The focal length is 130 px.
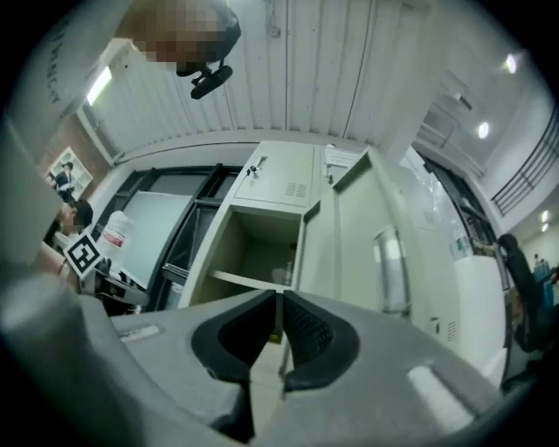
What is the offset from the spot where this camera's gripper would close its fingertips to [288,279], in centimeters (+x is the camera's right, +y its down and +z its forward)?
(4.6, 19.9, 45.3)

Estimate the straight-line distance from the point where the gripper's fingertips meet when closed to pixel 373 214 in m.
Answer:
0.168

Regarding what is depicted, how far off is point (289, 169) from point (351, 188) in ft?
1.082

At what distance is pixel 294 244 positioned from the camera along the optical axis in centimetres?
64.8

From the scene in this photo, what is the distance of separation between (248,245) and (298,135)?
4.794 feet

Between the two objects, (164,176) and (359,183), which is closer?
(359,183)

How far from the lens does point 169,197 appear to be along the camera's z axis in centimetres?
153.1

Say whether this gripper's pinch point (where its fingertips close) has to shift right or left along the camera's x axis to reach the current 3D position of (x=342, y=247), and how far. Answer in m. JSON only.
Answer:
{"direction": "right", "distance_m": 0.111}

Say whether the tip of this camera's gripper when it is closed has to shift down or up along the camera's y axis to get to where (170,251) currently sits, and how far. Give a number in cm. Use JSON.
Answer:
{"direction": "down", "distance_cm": 22.1}

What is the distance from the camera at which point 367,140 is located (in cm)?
131.2

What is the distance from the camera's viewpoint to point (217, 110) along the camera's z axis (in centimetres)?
131.8

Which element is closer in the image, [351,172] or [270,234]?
[351,172]

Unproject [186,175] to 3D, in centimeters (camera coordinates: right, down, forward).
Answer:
(-156.8, -80.1, 186.4)

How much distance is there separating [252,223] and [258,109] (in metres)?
1.589

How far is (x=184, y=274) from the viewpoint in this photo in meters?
0.957

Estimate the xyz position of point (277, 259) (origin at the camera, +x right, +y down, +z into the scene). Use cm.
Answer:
(-1.4, 19.7, 69.9)

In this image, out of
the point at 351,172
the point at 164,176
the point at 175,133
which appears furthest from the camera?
the point at 164,176

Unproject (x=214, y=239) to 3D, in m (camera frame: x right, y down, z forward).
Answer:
(-0.192, 0.047, 0.361)

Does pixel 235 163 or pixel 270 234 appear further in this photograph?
pixel 235 163

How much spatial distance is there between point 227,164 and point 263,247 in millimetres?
1568

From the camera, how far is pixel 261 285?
341 millimetres

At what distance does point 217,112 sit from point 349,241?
212.7 centimetres

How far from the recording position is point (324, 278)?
202mm

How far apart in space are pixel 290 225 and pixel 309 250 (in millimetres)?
188

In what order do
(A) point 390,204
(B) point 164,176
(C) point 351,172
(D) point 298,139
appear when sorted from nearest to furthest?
(A) point 390,204 < (C) point 351,172 < (D) point 298,139 < (B) point 164,176

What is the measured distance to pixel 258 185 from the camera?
0.466 m

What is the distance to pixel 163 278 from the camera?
3.230 feet
